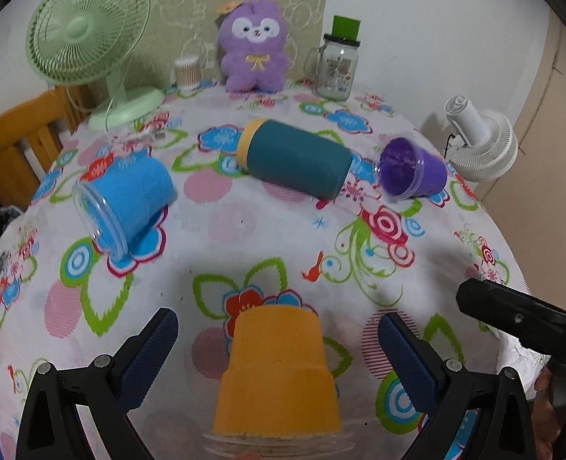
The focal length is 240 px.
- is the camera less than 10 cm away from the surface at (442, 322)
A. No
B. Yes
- A. No
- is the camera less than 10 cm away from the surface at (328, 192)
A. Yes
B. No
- B. No
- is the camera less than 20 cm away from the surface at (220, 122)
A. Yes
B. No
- B. No
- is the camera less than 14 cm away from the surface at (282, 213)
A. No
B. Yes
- A. No
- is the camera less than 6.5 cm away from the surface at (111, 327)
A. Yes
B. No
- B. No
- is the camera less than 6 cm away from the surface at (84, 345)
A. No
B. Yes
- A. No
